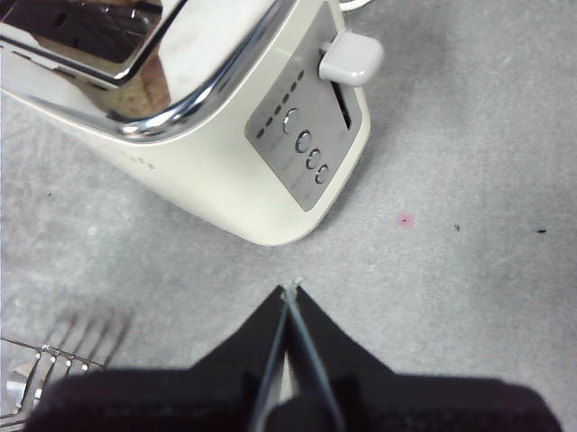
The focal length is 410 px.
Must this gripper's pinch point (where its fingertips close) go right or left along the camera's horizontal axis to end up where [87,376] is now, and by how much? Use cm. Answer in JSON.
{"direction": "left", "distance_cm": 2.9}

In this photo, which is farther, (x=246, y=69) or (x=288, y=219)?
(x=288, y=219)

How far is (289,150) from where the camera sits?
23.2 centimetres

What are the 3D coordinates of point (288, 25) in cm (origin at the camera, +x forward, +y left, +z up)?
(19.0, 0.3, 8.8)

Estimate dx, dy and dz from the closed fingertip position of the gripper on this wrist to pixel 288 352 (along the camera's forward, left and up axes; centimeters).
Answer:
(-1.7, 0.2, -1.4)

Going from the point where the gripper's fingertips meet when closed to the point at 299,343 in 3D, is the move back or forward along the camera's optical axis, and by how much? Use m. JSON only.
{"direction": "back", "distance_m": 0.032}

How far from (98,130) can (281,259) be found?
178mm

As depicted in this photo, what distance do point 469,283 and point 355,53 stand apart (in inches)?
6.80

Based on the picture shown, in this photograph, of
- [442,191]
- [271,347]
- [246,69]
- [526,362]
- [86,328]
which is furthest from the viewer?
[86,328]

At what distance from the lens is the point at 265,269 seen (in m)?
0.33

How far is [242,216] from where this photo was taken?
0.848 ft

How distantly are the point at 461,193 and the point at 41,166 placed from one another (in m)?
0.45

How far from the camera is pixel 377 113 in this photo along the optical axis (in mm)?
354

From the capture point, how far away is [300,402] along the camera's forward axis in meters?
0.09

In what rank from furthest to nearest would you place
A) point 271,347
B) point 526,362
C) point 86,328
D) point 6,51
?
point 86,328
point 526,362
point 6,51
point 271,347

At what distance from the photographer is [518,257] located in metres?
0.28

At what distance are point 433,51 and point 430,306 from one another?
223 millimetres

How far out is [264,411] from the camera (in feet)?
0.27

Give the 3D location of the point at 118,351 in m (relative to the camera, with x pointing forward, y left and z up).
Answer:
(0.349, 0.151, -0.117)

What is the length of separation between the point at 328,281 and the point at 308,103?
0.14 m

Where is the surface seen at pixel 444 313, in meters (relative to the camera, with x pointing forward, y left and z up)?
(0.278, -0.102, -0.068)

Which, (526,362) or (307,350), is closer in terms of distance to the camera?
(307,350)

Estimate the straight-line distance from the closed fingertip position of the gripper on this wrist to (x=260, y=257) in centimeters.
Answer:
20.7

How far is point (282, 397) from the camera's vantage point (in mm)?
267

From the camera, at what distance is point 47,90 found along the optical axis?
203 millimetres

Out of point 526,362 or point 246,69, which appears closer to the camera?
point 246,69

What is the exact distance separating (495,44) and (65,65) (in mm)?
321
